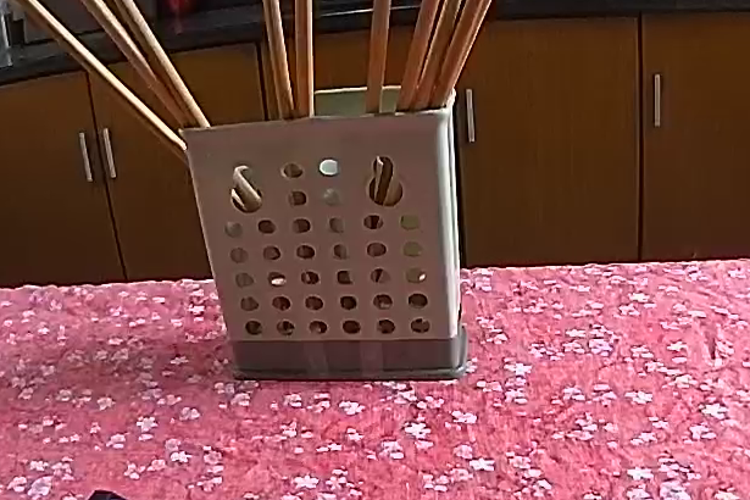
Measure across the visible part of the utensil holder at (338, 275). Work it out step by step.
True span ≈ 12.9 cm
Edges: (206, 244), (457, 229)
Apparent span = √((457 - 206)² + (244 - 229)²) = 251 px
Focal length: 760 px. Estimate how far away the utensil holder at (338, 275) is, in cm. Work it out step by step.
Distance from the camera = focal length × true span / apparent span = 760 × 12.9 / 251 = 39.1 cm
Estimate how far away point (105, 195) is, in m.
1.49
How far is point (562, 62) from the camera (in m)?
1.43
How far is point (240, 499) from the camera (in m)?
0.31
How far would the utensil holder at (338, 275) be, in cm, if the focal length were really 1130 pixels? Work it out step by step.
Distance from the camera = focal length × true span / apparent span = 1130 × 12.9 / 251 = 58.1 cm
